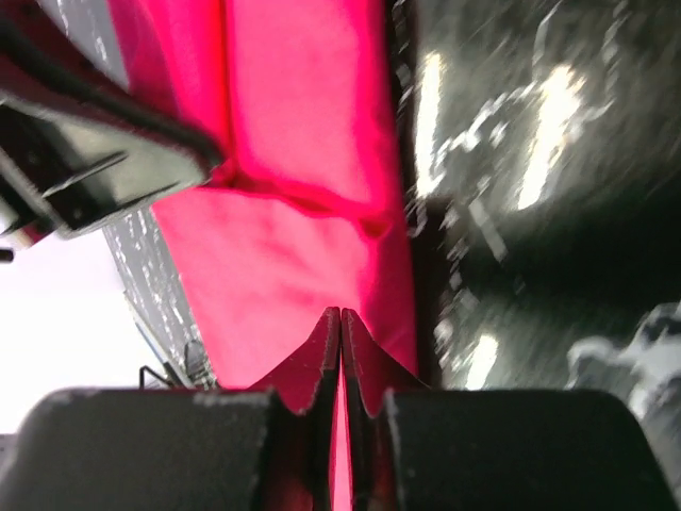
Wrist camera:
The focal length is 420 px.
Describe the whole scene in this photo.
A bright pinkish-red cloth with a fold across it lies on a dark, glossy surface with white marbled veins. The dark gripper jaws reach in from the bottom edge over the cloth. A dark and grey object is partly visible at the upper left, and there is a bright white area at the left edge.
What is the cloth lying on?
The cloth is lying on a dark, shiny surface with white marbled veins.
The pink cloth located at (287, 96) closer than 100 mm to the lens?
No.
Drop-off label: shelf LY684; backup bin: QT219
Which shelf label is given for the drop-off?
LY684
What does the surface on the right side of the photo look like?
Dark, glossy and marbled with white veins
